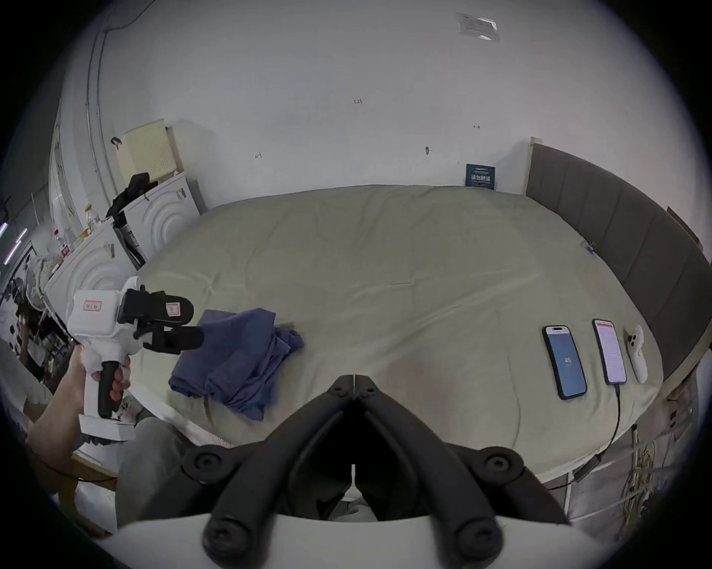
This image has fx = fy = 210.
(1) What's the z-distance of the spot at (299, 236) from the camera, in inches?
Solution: roughly 25in
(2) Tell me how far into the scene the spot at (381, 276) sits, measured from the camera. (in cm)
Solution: roughly 46cm
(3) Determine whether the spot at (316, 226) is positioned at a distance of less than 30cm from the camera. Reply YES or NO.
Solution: NO
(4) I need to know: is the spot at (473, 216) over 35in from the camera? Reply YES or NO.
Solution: NO
